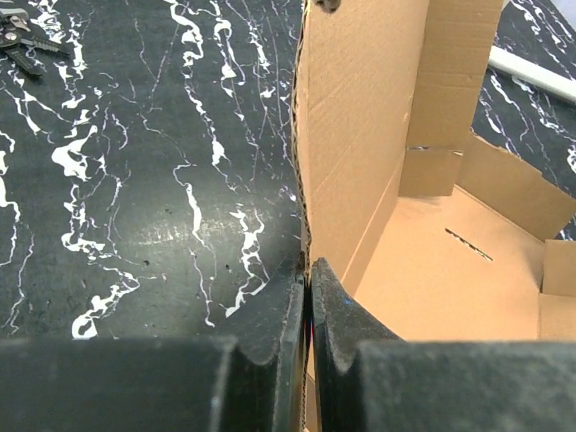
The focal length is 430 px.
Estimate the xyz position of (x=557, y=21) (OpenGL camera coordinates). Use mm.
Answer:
(495, 357, -752)

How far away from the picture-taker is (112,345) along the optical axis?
34 millimetres

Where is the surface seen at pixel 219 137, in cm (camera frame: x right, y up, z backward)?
(-6.6, 7.7, -42.6)

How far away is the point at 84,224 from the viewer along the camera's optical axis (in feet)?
1.15

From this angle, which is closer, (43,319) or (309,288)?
(309,288)

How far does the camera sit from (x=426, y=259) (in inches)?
16.30

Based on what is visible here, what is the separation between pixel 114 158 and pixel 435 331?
32.1 centimetres

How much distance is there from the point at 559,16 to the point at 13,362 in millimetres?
980

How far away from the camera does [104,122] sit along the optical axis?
40.0cm

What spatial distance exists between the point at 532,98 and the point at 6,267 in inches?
26.19

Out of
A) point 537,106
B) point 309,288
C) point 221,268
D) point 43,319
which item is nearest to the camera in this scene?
point 309,288

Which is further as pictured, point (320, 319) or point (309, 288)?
point (309, 288)

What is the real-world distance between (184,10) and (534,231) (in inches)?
18.37

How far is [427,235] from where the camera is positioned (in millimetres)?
428

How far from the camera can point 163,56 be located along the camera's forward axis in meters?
0.46

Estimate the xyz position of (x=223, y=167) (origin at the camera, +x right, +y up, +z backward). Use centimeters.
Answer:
(-6.0, 4.6, -41.1)

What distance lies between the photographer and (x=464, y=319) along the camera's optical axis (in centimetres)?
39.1

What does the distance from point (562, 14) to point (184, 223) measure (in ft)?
2.71

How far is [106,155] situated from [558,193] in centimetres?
43.6

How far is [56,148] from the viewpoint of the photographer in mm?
377

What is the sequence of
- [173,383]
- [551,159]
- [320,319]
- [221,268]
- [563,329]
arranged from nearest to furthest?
[173,383], [320,319], [221,268], [563,329], [551,159]

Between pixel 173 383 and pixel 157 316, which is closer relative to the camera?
pixel 173 383

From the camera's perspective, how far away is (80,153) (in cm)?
38.0
